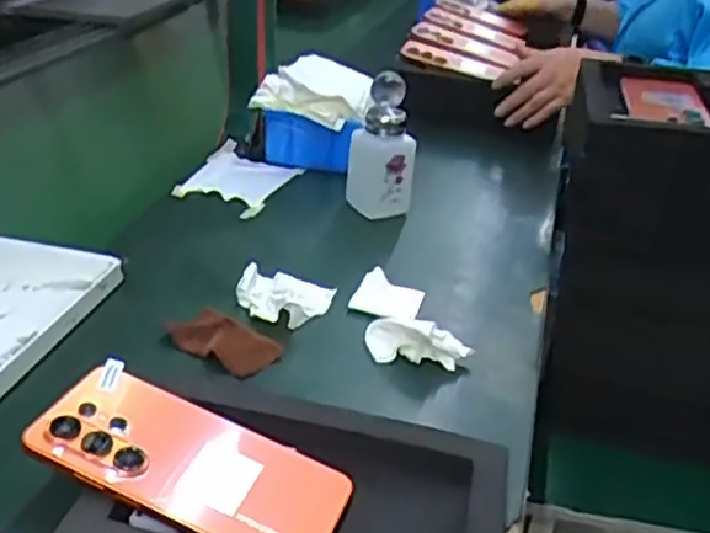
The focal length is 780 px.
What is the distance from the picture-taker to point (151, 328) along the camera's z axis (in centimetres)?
59.3

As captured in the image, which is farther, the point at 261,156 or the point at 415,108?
the point at 415,108

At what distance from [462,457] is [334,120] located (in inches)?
17.74

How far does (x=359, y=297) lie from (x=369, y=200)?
0.510 feet

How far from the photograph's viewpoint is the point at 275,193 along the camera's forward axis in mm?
792

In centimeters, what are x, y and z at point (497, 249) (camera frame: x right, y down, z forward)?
(13.3, -1.6, 72.7)

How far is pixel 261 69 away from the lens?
840 millimetres

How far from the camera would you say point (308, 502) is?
42.6 cm

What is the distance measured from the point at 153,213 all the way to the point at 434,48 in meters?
0.476

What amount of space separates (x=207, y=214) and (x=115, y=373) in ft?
1.033

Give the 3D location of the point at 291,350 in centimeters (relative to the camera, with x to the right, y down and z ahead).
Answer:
(-4.9, 6.4, 59.4)

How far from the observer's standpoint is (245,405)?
1.569 feet

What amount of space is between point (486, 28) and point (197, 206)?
0.641 meters

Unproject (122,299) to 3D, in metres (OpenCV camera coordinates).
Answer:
(-0.185, 0.026, 0.621)

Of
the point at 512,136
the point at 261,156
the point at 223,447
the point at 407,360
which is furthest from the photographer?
the point at 512,136

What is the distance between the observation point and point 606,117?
68.4 cm

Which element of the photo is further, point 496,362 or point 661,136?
point 661,136

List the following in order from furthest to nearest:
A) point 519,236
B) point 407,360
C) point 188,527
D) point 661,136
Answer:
1. point 519,236
2. point 661,136
3. point 407,360
4. point 188,527

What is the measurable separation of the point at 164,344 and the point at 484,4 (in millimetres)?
978

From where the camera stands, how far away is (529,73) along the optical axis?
102.0cm

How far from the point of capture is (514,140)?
986mm

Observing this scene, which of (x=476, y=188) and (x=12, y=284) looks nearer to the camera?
(x=12, y=284)

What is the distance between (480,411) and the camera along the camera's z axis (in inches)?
21.87
